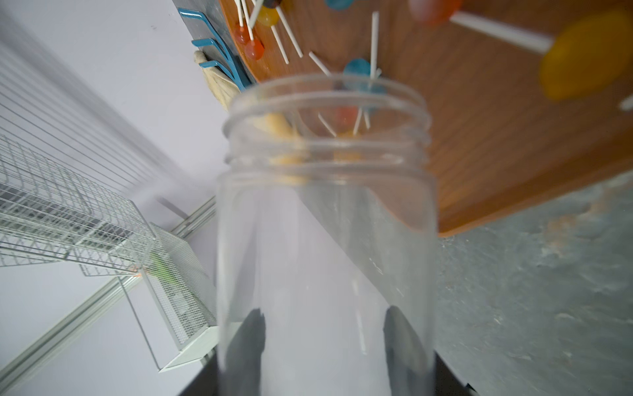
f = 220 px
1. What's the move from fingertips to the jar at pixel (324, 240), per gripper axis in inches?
right: 0.0, then up: 2.2, then back: 0.9
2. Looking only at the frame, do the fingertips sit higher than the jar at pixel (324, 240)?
no
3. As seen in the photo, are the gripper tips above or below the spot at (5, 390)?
above
